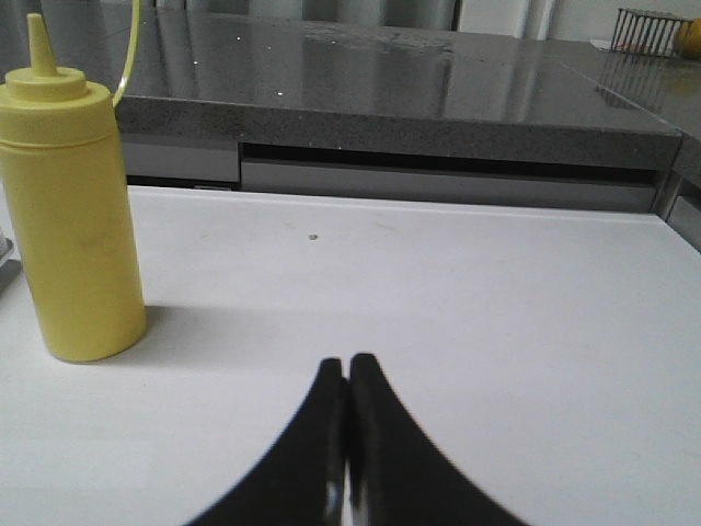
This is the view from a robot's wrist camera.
<question>From where this photo was taken, how far away is point <633, 470>? (in centimetres) A rough figure will do. Don't use digits.</question>
<answer>thirty centimetres</answer>
<question>From where this photo was taken, how far away is point <151, 421>? (in centimetres) A rough figure will do. Don't use digits.</question>
<answer>thirty-one centimetres</answer>
<question>From where this photo was taken, how far away is point <65, 415>? (in centimetres) A rough figure will do. Don't use digits.</question>
<answer>thirty-one centimetres</answer>
